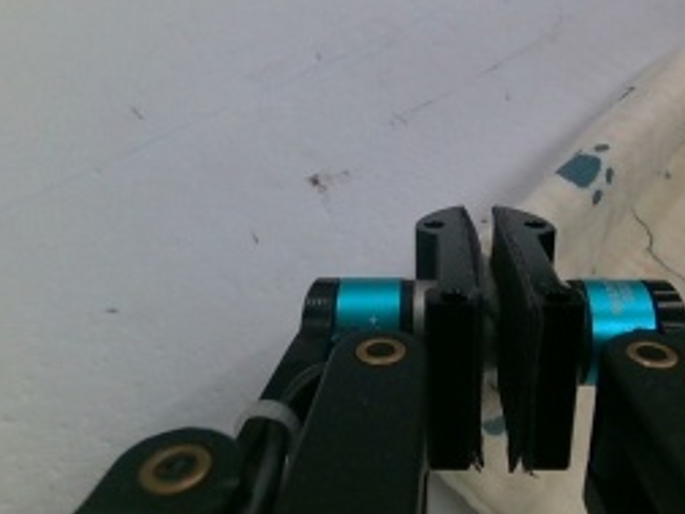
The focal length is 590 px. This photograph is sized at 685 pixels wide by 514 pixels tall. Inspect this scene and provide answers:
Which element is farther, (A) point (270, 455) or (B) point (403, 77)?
(B) point (403, 77)

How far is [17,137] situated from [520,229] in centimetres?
14.4

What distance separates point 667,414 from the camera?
0.06 metres

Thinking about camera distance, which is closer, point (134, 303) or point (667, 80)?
point (134, 303)

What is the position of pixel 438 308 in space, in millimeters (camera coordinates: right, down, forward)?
(13, 7, 79)

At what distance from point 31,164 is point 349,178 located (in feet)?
0.28

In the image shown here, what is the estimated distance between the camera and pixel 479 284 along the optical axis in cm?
8.5

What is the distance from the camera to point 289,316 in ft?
0.50

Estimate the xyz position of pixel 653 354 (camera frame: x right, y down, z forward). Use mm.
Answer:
(38, 12, 68)

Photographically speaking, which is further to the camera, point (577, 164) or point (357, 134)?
point (357, 134)

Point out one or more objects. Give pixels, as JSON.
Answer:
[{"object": "fabric", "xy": [659, 178]}]

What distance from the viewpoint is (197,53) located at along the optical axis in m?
0.20

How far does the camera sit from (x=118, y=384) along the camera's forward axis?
5.47 inches

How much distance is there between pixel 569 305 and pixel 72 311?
4.62 inches

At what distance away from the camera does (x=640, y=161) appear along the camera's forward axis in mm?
164

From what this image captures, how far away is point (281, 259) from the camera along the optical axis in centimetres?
16.2

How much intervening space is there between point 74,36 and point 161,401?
128mm

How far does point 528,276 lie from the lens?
0.271 feet
